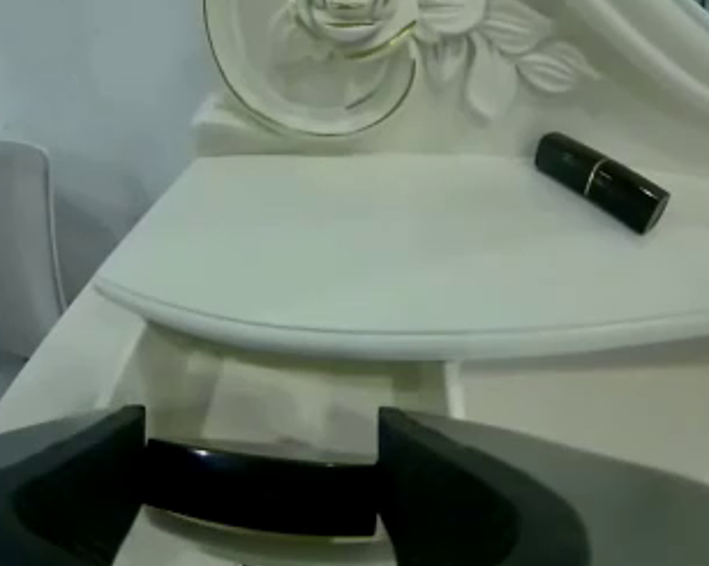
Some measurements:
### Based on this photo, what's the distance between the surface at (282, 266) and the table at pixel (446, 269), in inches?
Close to 2.6 in.

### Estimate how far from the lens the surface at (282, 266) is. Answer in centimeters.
14.6 cm from the camera.

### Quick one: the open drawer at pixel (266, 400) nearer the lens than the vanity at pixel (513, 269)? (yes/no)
no

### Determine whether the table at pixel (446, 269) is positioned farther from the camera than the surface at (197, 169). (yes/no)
no

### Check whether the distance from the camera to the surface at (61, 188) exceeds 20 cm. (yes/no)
yes

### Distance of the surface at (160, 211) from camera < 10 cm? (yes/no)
no

